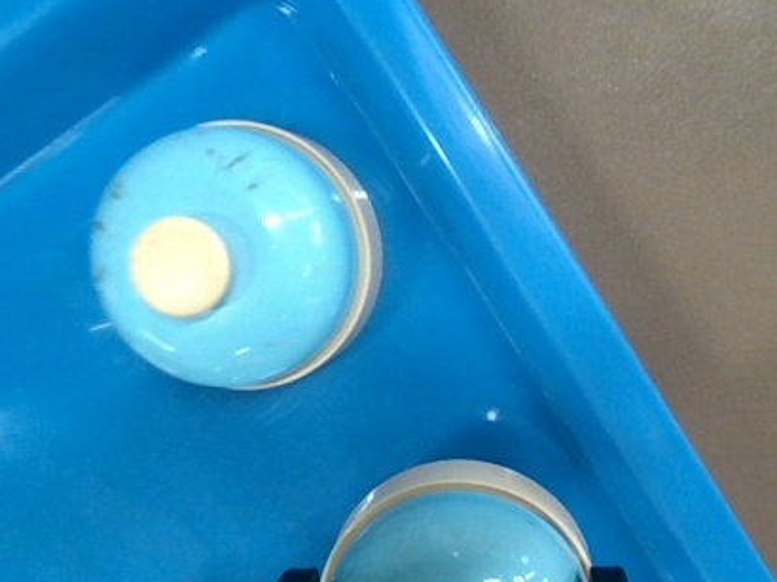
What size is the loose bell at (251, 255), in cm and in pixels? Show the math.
Physical size ≈ 6.2 cm
Edge pixels: (90, 255), (379, 255)
Size in the image = 379 − 90 = 289 px
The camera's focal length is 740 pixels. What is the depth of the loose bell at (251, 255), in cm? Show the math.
Distance = focal length × physical size ÷ size in the image = 740 × 6.2 ÷ 289 = 15.9 cm
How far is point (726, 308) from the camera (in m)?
0.188
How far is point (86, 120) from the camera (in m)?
0.182
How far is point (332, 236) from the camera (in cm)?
15.9
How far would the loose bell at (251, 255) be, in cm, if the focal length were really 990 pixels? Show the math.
Distance = focal length × physical size ÷ size in the image = 990 × 6.2 ÷ 289 = 21.2 cm
